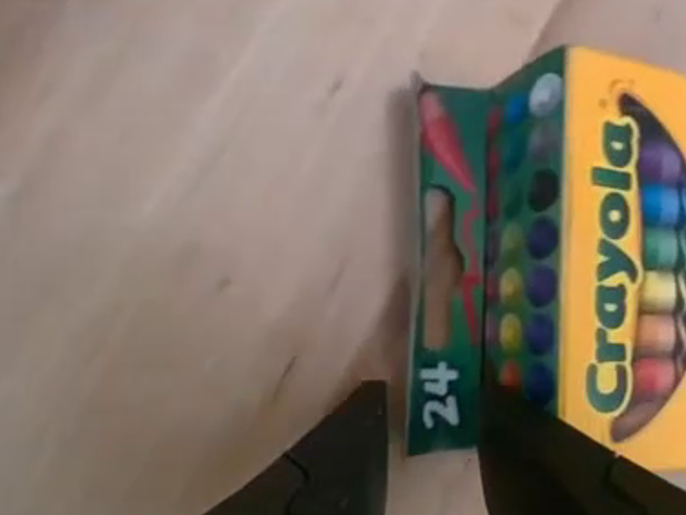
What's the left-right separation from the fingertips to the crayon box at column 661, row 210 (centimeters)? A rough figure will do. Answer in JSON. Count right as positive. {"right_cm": 4}
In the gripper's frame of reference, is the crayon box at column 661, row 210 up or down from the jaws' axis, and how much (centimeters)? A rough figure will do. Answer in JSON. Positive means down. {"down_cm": -4}
